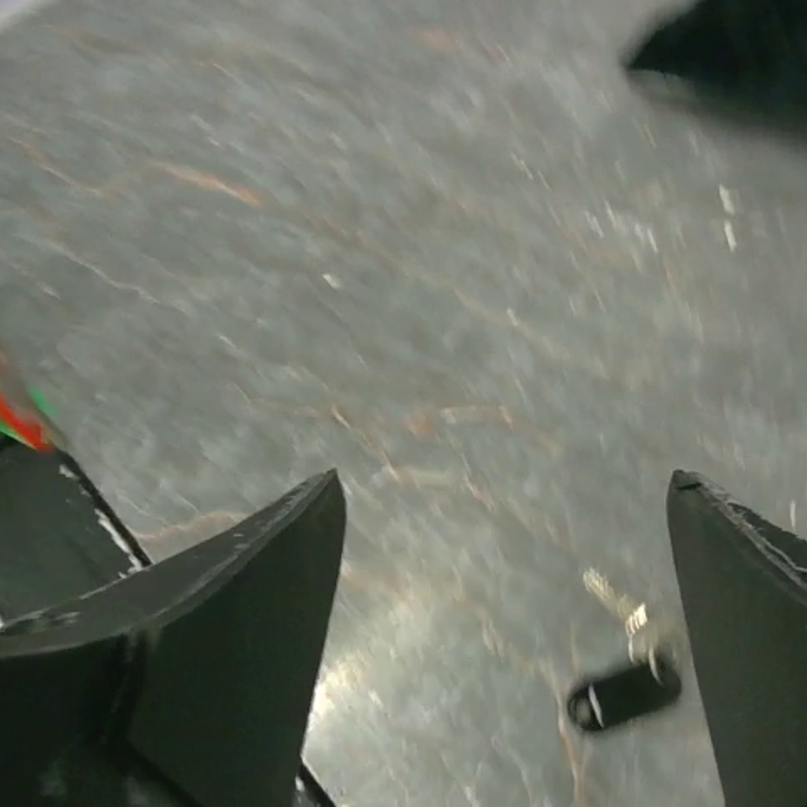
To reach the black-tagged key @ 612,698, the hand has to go right.
